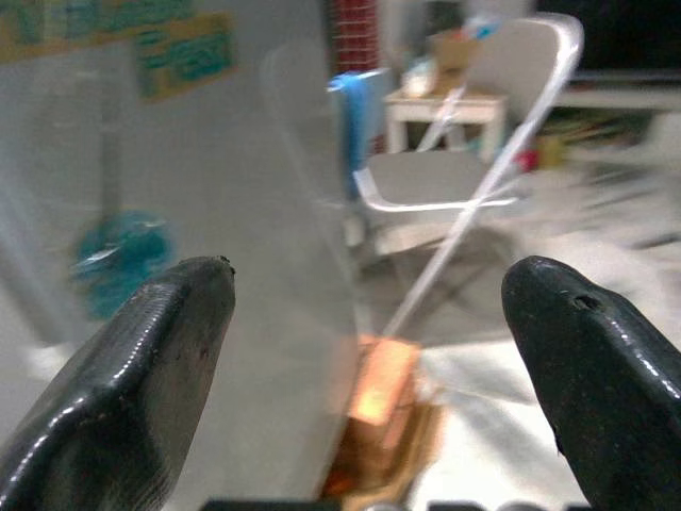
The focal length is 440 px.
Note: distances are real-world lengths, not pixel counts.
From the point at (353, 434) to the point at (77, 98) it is 71 centimeters.
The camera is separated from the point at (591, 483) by 7 centimeters.
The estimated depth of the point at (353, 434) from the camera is 79 centimeters.
